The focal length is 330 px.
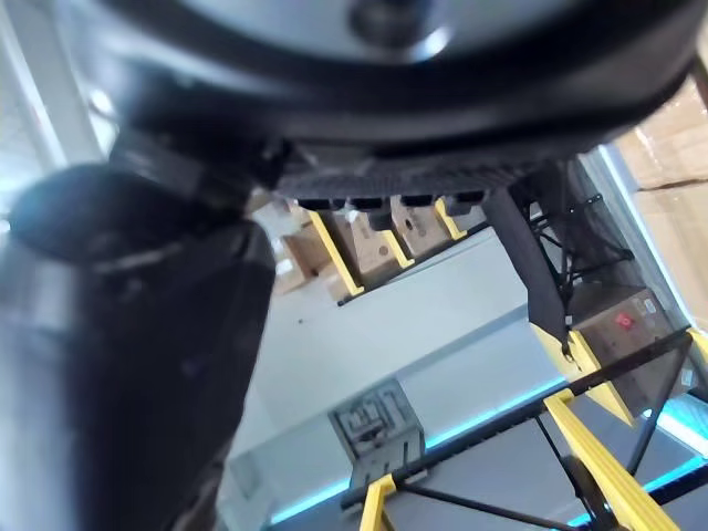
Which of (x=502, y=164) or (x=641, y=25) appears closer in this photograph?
(x=641, y=25)

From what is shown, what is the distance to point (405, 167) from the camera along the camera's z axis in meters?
0.066

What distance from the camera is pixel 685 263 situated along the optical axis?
0.499 metres

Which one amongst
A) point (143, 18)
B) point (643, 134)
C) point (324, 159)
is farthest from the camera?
point (643, 134)

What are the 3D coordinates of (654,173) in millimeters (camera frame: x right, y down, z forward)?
(415, -140, 475)

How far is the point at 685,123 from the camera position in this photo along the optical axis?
0.387 metres

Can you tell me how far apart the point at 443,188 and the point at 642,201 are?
0.629 meters

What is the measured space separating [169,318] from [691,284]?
0.695 metres

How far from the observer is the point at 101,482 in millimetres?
45

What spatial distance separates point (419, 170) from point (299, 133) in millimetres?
27

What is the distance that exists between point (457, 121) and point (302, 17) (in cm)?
2.6

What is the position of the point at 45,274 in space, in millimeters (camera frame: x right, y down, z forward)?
(-35, 0, 37)

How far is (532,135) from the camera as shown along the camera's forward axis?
55 mm

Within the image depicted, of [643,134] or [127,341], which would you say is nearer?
[127,341]

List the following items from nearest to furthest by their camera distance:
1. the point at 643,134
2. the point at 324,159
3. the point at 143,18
the point at 143,18
the point at 324,159
the point at 643,134

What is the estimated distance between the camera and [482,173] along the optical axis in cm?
6.8

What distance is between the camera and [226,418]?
6.1 centimetres

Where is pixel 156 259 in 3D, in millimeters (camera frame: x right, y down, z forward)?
(-26, -2, 43)

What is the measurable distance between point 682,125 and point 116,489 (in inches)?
22.65

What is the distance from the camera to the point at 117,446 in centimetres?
4.5

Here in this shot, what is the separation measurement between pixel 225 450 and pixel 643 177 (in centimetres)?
64.7

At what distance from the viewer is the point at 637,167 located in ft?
1.655
